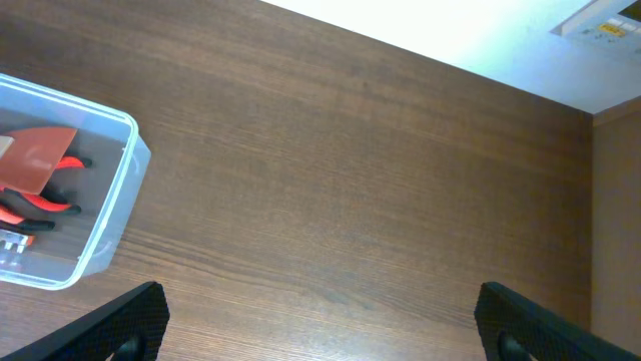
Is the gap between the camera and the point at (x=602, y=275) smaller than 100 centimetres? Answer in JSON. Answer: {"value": true}
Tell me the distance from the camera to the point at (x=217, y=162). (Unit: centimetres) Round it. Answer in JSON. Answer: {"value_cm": 45}
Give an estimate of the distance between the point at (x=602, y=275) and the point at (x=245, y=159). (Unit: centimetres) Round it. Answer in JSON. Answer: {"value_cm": 61}
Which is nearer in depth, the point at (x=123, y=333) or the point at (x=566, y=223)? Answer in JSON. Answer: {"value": "point at (x=123, y=333)"}
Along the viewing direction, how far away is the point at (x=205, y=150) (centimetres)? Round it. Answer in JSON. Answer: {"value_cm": 45}
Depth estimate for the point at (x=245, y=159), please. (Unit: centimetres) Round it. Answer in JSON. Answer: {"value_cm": 46}
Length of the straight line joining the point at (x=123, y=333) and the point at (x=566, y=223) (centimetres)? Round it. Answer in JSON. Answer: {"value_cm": 68}
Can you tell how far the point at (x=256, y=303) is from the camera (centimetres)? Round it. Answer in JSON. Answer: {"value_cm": 43}
